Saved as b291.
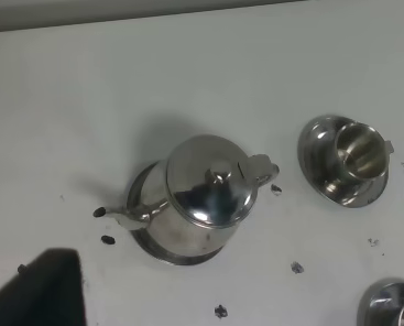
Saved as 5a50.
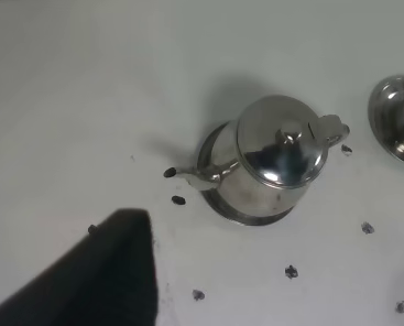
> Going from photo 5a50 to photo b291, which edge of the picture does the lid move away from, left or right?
right
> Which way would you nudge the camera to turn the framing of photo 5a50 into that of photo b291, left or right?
right
